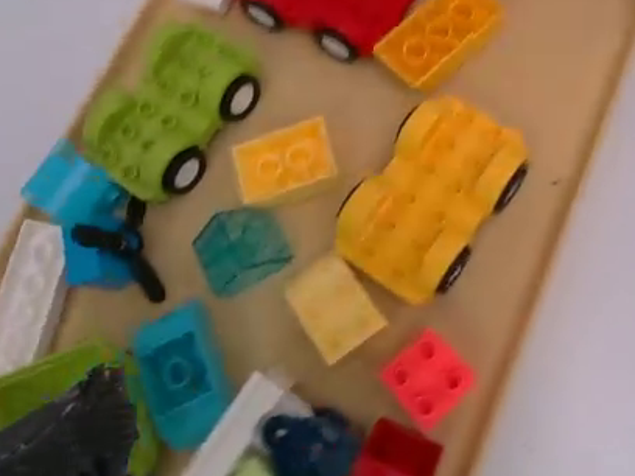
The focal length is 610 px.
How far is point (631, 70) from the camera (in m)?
0.310
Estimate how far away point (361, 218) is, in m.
0.278
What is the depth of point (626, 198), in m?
0.293
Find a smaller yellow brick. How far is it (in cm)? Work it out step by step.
Position in the image: (330, 301)
Opposite edges: (306, 269), (359, 346)
Span in pixels = √((359 - 306)² + (346 - 269)²) = 93 px
Real span ≈ 4.4 cm
Depth = focal length × real span / span in pixels = 610 × 4.4 / 93 = 28.9 cm
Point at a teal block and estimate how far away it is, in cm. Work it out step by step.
Position in the image: (240, 246)
Opposite edges: (201, 266), (279, 227)
Span in pixels = √((279 - 201)² + (266 - 227)²) = 87 px
Real span ≈ 4.2 cm
Depth = focal length × real span / span in pixels = 610 × 4.2 / 87 = 29.4 cm
